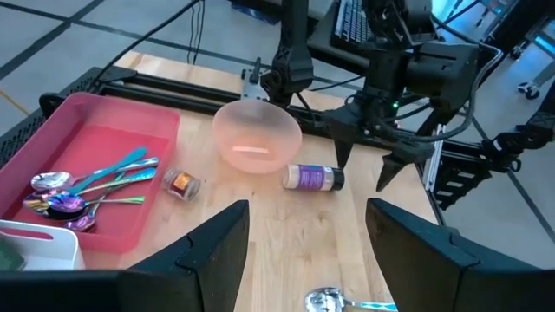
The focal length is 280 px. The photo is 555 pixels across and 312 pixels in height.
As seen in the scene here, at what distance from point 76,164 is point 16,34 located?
7.578 ft

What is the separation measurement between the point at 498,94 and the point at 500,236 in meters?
2.093

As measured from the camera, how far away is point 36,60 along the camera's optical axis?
1847 millimetres

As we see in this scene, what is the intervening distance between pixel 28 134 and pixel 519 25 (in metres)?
1.201

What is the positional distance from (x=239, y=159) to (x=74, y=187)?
10.29 inches

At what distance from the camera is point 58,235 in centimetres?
32.6

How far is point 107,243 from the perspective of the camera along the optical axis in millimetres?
366

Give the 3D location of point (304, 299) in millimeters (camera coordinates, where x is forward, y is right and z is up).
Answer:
(412, 37, -207)

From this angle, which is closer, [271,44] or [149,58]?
[149,58]

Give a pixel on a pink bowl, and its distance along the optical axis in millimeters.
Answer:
[256,134], 599 millimeters

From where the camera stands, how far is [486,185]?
2.110 meters

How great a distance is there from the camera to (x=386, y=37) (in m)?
0.361

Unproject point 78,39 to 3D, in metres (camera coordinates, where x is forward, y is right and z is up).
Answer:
(2.090, -1.514, 0.900)

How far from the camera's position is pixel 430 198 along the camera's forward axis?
2.032 ft

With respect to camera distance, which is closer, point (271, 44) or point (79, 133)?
point (79, 133)

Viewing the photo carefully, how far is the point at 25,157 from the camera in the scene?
398 mm

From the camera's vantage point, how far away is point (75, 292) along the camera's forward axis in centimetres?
3.6

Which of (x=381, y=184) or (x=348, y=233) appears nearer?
(x=381, y=184)
